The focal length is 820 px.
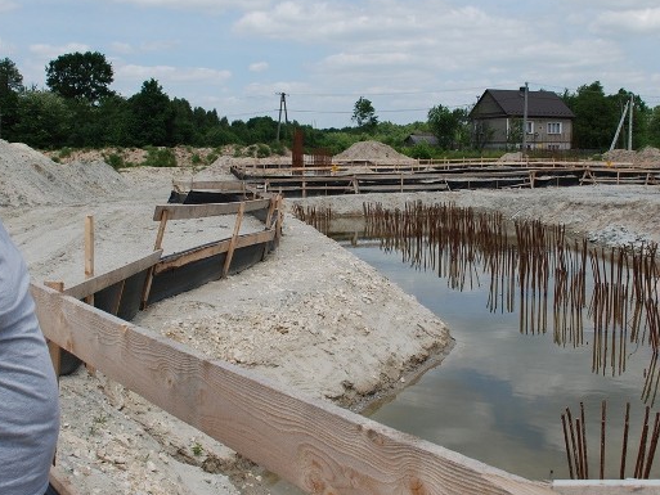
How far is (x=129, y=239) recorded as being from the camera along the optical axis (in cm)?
1287

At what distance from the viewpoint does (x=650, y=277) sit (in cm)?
1084

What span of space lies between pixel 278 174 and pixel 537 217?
998cm

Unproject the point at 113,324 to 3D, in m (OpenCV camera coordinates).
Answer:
(-0.69, 0.25, 2.62)

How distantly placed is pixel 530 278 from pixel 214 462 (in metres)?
7.73

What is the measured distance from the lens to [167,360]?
2247 millimetres

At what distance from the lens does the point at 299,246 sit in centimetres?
1353

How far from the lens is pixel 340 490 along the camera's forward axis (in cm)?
156

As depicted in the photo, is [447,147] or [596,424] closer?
[596,424]

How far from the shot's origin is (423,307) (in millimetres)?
11189

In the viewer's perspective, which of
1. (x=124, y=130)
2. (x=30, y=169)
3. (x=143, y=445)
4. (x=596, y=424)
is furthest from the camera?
(x=124, y=130)

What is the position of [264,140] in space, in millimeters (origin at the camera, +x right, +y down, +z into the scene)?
(-4356, -7112, 54243)

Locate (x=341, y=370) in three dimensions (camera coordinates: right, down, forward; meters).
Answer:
(0.12, 1.23, 8.14)

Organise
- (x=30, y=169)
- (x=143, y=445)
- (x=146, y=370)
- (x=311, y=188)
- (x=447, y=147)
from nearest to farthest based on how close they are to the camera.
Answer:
(x=146, y=370) → (x=143, y=445) → (x=30, y=169) → (x=311, y=188) → (x=447, y=147)

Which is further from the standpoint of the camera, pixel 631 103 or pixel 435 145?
pixel 435 145

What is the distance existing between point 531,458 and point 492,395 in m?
1.63

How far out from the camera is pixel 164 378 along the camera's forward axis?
2272 mm

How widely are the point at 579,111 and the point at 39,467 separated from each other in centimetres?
6493

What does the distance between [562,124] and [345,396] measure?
57796 mm

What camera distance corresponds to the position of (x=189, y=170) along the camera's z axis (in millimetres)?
39613

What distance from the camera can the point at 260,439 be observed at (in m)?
1.81

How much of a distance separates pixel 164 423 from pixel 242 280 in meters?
4.11

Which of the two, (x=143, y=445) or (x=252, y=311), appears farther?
(x=252, y=311)
